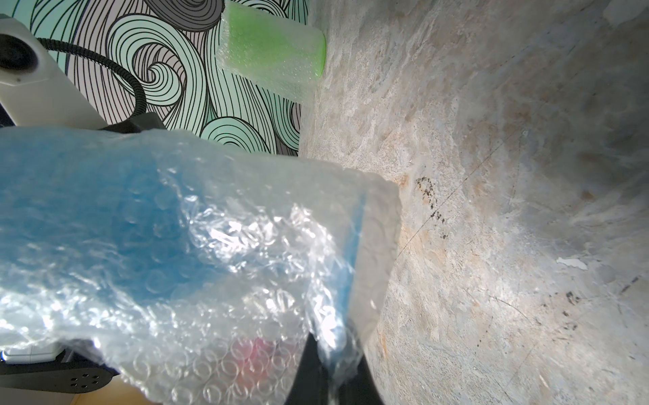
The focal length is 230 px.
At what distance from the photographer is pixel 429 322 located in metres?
0.206

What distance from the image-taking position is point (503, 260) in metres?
0.148

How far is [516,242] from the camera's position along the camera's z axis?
0.463 ft

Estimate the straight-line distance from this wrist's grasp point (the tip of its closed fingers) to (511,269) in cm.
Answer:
12.4

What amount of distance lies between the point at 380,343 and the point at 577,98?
26.9cm

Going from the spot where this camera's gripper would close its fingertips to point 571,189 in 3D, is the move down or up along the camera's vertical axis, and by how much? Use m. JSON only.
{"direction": "up", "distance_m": 0.056}

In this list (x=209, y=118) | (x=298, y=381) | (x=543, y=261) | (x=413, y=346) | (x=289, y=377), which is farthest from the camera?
(x=209, y=118)

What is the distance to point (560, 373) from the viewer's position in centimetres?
12.3

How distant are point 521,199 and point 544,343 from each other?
7.7 cm

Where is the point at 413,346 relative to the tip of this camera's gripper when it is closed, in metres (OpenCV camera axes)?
(0.080, 0.084, 0.128)

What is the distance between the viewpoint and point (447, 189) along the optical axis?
0.185m

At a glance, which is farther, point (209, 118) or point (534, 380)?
point (209, 118)

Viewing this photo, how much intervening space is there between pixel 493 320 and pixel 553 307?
3.8cm

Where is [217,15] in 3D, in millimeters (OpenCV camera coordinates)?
(-261, -397, 522)

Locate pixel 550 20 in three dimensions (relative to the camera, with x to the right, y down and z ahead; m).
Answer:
(0.121, -0.093, 0.125)

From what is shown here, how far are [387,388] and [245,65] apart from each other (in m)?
0.494

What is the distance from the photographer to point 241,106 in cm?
60.5

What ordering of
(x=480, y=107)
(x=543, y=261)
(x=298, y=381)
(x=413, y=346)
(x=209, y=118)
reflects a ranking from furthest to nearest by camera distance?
(x=209, y=118) > (x=413, y=346) > (x=480, y=107) > (x=543, y=261) > (x=298, y=381)

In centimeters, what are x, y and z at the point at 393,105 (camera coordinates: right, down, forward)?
(6.8, -9.5, 24.5)

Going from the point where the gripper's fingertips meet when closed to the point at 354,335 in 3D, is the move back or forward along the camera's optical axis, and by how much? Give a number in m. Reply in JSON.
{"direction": "back", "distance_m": 0.025}

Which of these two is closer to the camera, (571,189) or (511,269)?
(571,189)

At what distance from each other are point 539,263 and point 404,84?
180 mm

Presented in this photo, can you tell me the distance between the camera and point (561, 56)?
120mm

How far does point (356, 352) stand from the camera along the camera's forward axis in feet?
0.222

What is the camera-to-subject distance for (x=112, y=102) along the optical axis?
1.606 feet

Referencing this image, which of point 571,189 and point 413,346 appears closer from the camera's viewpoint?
point 571,189

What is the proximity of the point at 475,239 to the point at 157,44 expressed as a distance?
68.0 cm
